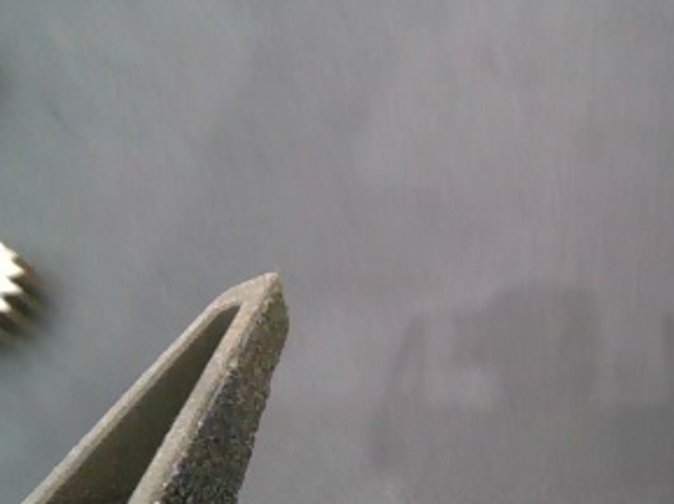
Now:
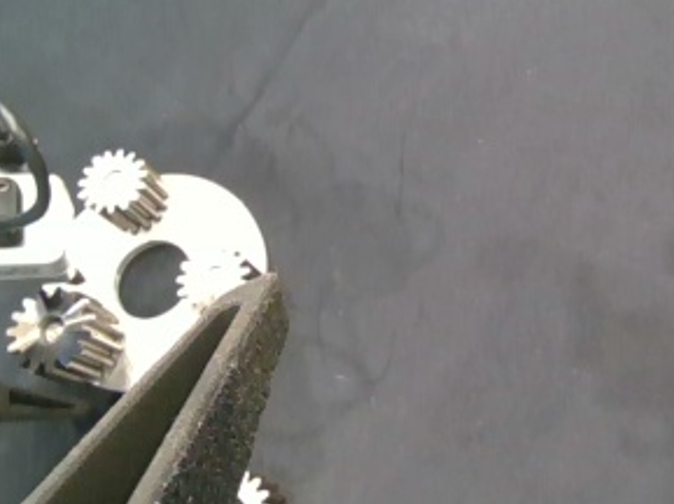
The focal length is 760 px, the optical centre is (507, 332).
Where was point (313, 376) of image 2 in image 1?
[50, 142]
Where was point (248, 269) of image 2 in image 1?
out of view
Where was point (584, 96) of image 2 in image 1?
out of view
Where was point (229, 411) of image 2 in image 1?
on the gripper
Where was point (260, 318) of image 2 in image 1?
on the gripper
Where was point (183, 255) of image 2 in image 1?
out of view
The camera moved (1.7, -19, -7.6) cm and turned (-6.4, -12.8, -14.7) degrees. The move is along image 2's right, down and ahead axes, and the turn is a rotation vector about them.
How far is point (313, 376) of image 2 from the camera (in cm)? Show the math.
In image 1: (50, 142)
Lens distortion: small
With the camera's turn undone = (50, 142) rotated by (6.4, 12.8, 14.7) degrees = (310, -13)
Parallax in y = -13 − 376 = -389 px
Pixels from centre = -13 − 332 = -345 px
Depth = (focal length × move down − pixels from centre × move ahead) ÷ parallax = (760 × (-19) − (-345) × (-7.6)) ÷ (-389) = (-14440 − 2622) ÷ (-389) = -17062 ÷ (-389) = 43.9 cm
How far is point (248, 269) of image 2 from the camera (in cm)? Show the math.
In image 1: out of view, so can't triangulate
Depth ≈ 43.8 cm
